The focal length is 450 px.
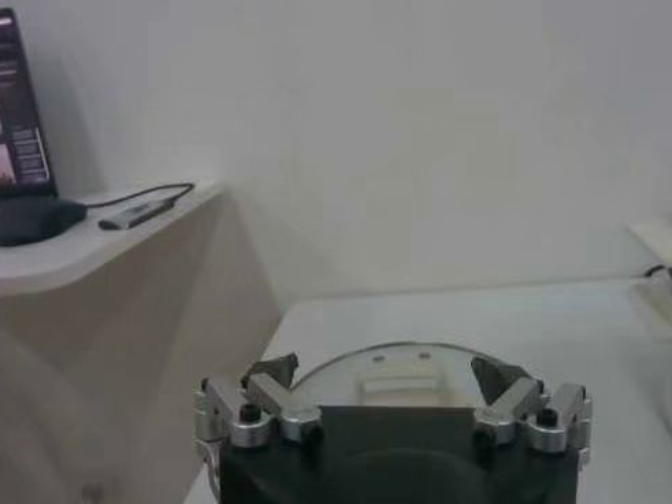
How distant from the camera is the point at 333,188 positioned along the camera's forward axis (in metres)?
0.659

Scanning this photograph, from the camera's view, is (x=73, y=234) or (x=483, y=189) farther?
(x=483, y=189)

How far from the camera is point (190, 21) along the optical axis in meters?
0.618

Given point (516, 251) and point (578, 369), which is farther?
point (516, 251)

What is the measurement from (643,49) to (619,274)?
11.71 inches

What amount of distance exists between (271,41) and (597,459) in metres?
0.599

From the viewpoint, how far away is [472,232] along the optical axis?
64.0 cm

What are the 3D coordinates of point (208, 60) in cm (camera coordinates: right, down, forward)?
(-17.4, -26.2, 63.2)

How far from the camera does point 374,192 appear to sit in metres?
0.650

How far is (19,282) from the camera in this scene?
38.8 cm

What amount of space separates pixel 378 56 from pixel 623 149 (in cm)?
34.5

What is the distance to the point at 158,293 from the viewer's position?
2.547ft

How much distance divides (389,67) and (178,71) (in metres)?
0.296

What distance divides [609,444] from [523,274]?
12.20 inches

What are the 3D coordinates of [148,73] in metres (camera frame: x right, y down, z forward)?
(-0.263, -0.252, 0.655)

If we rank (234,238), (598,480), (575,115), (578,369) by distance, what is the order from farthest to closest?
(234,238), (575,115), (578,369), (598,480)

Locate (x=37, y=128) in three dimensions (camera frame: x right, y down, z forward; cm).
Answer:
(-41.4, -17.2, 65.5)

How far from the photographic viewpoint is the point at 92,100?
0.685 metres

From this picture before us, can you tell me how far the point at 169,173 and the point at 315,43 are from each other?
293 millimetres

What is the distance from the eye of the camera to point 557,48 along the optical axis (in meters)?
0.539

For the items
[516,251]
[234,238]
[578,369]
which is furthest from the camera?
[234,238]

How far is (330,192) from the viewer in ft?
2.174
